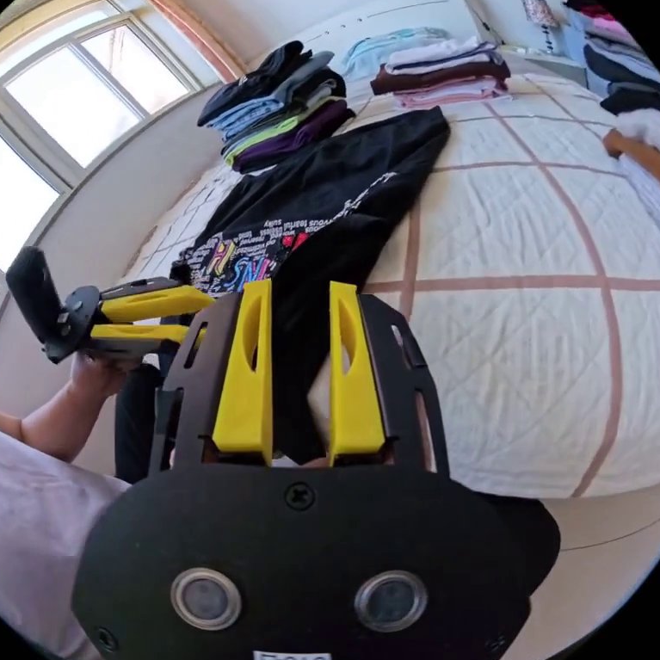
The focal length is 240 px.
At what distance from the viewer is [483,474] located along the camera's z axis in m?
0.147

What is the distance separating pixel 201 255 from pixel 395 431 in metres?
0.435

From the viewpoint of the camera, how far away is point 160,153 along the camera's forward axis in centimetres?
91.6

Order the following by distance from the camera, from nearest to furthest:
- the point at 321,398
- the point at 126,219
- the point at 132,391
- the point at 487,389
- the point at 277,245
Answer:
1. the point at 487,389
2. the point at 321,398
3. the point at 277,245
4. the point at 132,391
5. the point at 126,219

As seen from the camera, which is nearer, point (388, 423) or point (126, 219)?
point (388, 423)

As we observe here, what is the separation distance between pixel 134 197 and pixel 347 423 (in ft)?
4.786

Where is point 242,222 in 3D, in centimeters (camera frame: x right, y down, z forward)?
(-14.7, -18.2, 36.5)

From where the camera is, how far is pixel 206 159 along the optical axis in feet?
3.649

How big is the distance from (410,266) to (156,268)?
702mm

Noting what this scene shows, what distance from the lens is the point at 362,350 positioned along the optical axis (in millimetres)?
86

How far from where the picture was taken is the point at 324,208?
0.302 m

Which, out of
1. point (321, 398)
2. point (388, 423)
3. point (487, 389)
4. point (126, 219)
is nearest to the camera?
point (388, 423)

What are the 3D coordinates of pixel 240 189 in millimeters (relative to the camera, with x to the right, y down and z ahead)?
(-216, -346, 505)

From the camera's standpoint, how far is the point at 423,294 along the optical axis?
190 mm

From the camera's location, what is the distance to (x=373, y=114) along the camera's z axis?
0.459m

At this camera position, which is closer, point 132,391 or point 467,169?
point 467,169

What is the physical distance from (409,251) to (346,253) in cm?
6.1

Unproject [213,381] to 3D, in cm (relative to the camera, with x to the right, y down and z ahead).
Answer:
(-3.7, 1.7, 7.1)

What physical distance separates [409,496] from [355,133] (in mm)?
558

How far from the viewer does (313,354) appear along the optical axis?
211 millimetres

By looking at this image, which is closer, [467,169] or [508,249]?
[508,249]

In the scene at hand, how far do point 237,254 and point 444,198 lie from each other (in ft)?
0.970

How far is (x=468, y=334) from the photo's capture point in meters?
0.163
